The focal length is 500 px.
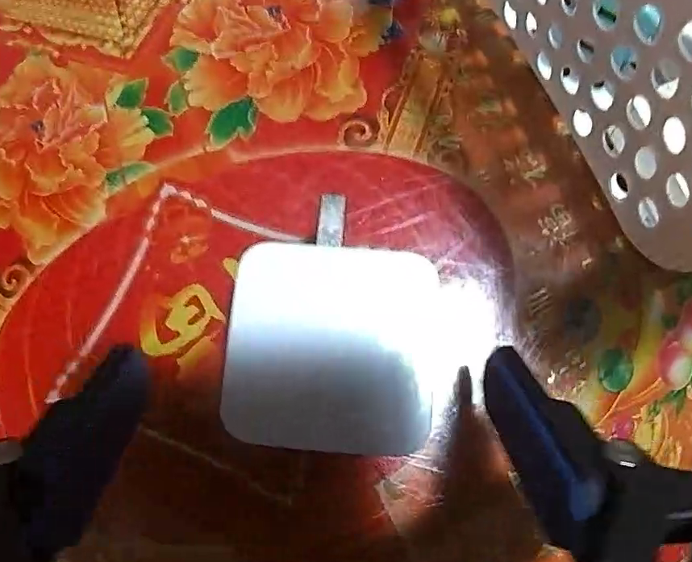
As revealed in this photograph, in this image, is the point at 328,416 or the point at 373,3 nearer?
the point at 328,416

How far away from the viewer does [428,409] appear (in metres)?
0.103

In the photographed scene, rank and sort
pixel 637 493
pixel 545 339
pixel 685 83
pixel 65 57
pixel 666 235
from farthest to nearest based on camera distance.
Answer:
pixel 65 57 → pixel 545 339 → pixel 666 235 → pixel 685 83 → pixel 637 493

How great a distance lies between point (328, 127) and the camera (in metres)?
0.159

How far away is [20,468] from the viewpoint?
0.218 ft

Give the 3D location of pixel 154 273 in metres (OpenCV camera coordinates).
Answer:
(-0.059, -0.001, 0.145)

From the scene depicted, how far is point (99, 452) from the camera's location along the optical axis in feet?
0.283

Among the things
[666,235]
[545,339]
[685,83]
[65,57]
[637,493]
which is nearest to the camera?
[637,493]

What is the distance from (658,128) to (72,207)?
0.179 metres

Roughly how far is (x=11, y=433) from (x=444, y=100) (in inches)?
7.31

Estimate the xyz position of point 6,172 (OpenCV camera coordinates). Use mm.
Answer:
(-127, -37, 152)

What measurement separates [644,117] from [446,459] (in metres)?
0.109

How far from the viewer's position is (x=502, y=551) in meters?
0.127

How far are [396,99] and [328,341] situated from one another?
0.315ft

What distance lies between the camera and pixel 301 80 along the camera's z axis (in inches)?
6.42

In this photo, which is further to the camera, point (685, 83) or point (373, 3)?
point (373, 3)

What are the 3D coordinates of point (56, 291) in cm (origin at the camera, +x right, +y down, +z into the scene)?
(-9.3, 0.6, 14.3)

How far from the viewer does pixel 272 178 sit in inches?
6.06

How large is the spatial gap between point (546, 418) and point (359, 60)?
135 mm

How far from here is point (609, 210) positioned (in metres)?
0.153

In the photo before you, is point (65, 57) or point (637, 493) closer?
point (637, 493)

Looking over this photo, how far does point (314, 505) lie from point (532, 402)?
6.9 cm

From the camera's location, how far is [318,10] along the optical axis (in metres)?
0.171
